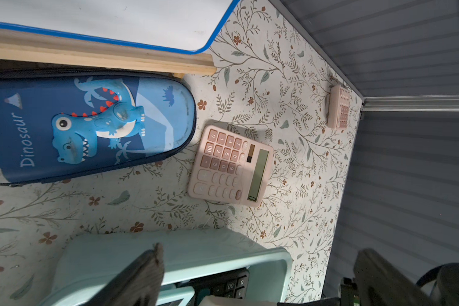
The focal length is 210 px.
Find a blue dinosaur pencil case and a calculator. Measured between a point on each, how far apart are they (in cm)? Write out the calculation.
Blue dinosaur pencil case: at (54, 125), depth ≈ 20.6 cm
Calculator: at (231, 172), depth ≈ 37.3 cm
Gap across the image ≈ 17.1 cm
Depth gap = 37.3 - 20.6 = 16.7 cm
Total distance = √(gap across the image² + depth gap²) = √(17.1² + 16.7²) = 23.9 cm
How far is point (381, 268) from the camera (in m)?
0.08
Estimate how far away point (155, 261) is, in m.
0.10
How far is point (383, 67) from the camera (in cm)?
59.3
